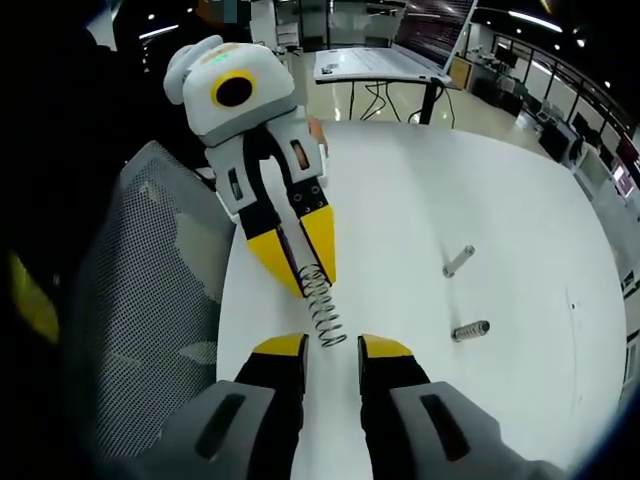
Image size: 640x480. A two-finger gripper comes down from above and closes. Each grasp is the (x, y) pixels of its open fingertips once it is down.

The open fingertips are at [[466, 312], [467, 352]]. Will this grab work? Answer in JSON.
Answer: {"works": true}

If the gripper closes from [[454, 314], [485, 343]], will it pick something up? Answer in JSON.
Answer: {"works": true}

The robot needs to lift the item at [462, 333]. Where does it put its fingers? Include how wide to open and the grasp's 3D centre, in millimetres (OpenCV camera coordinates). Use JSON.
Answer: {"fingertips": [[465, 314], [471, 348]], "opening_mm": 38, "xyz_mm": [145, 90, 169]}

